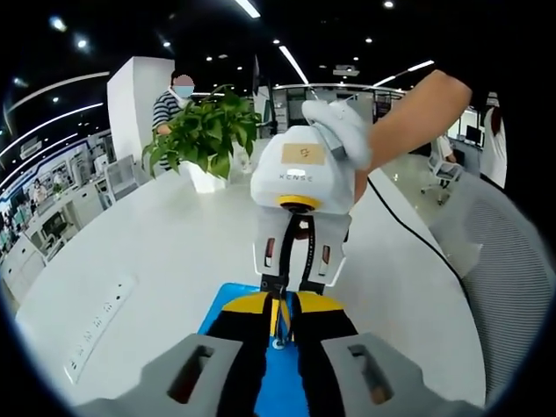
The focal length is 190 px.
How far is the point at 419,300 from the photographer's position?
18.4 centimetres

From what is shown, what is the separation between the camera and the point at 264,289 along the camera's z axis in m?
0.159

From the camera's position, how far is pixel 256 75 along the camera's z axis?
4.675 ft

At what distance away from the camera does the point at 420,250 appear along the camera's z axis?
268 mm

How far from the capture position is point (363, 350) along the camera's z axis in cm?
4.7

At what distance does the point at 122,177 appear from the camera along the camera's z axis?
5.546 feet

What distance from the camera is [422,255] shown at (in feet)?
0.838

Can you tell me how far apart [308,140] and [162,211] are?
22.52 inches

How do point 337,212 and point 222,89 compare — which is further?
point 222,89

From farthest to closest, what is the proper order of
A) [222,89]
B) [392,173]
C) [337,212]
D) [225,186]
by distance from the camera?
[392,173]
[225,186]
[222,89]
[337,212]

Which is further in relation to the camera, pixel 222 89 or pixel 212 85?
pixel 212 85

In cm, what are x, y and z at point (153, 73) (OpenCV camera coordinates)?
(-214.2, -230.6, 197.5)

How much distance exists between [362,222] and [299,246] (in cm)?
15.4

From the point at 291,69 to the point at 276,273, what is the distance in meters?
5.716

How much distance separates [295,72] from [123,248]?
5851 millimetres

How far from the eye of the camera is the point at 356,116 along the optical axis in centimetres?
9.8

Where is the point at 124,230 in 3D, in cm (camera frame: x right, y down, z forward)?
(-47.8, 6.8, 42.8)

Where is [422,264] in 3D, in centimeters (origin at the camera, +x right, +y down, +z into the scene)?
(25.1, 9.8, 23.9)

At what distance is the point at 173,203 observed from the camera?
0.560 metres

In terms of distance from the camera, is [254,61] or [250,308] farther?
[254,61]

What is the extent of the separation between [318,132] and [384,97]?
653.1 centimetres

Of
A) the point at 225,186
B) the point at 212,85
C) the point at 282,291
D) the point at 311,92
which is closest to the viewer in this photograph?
the point at 282,291

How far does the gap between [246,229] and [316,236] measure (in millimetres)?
260
